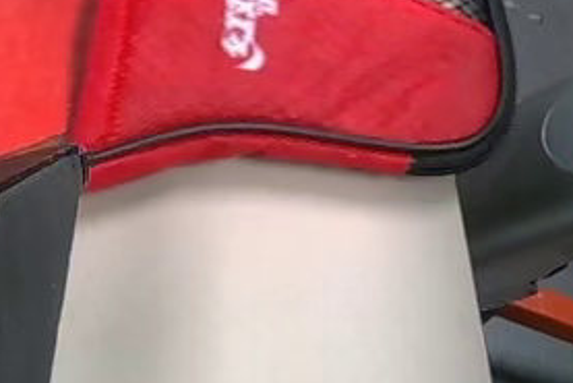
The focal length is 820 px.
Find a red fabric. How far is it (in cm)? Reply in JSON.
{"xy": [356, 59], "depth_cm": 24.5}
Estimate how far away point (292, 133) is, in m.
0.227
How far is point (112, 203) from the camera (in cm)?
22.5
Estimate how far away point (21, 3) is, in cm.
23.0
